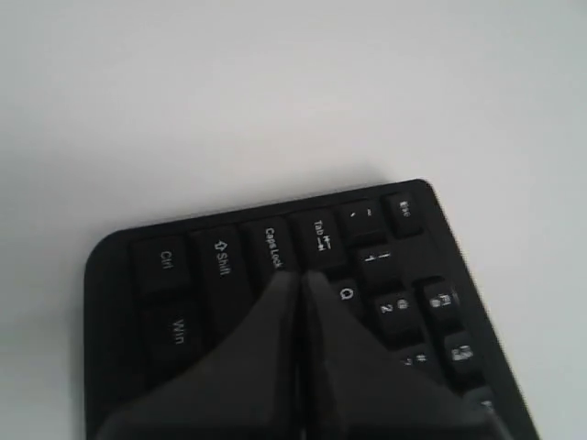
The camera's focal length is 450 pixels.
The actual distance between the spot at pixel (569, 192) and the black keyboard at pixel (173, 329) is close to 199 millimetres.
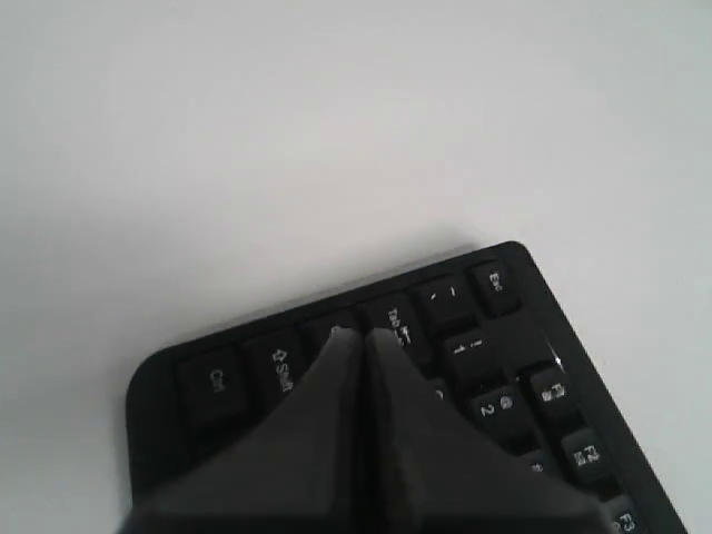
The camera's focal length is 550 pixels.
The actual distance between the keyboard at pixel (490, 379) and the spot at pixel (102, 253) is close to 136 millimetres.
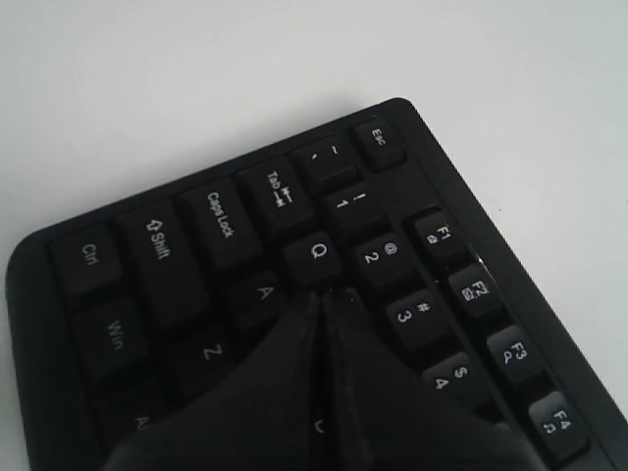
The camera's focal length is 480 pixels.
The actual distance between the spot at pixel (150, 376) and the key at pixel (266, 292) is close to 36 millimetres.
